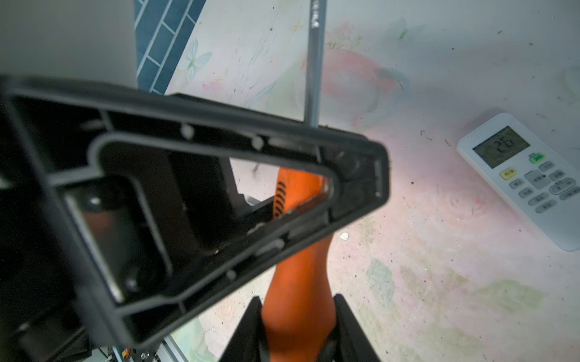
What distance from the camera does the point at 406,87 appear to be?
0.282 metres

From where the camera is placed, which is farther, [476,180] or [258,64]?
[258,64]

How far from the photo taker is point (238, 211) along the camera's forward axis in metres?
0.096

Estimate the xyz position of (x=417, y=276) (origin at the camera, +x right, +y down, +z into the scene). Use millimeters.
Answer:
(141, 94, 237)

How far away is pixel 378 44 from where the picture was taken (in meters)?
0.311

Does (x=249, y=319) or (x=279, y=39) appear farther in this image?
(x=279, y=39)

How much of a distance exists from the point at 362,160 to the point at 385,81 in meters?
0.305

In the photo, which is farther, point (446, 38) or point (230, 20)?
point (230, 20)

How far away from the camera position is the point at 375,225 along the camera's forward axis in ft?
0.872

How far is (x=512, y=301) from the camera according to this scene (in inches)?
7.91

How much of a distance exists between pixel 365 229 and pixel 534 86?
0.236m

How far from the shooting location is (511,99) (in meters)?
0.231

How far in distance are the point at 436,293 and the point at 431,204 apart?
0.093 meters

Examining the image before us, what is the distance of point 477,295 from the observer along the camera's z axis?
213 mm

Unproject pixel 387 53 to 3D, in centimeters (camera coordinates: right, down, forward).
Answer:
(13.7, -18.8, 30.2)

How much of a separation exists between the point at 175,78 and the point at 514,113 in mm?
663

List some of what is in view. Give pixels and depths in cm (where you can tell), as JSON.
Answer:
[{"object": "screwdriver", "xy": [313, 72]}, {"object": "remote", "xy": [527, 181], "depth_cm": 20.1}]

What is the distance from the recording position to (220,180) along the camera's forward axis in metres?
0.088
